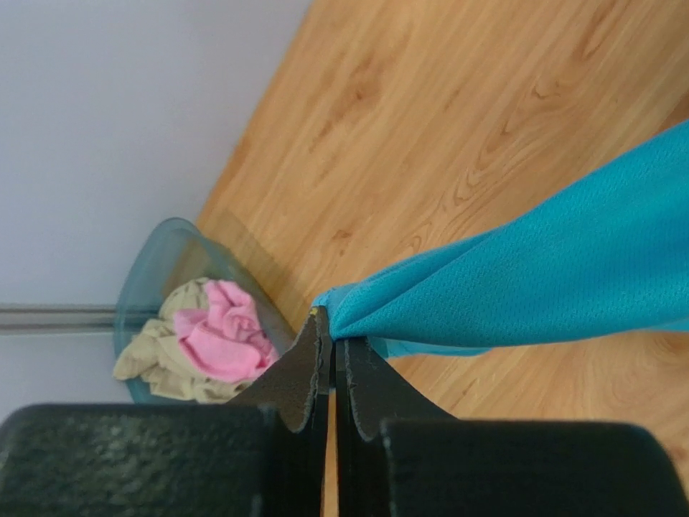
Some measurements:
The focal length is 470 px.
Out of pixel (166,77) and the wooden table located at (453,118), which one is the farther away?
The more distant is pixel (166,77).
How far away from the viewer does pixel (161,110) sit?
Roughly 56.1 cm from the viewpoint.
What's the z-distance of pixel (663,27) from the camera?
Estimated at 36.0 cm.
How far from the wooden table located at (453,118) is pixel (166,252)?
Around 42.4 cm, point to point.
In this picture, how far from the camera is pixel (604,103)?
I'd say 38.0 cm.
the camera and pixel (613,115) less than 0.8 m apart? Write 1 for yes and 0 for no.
1
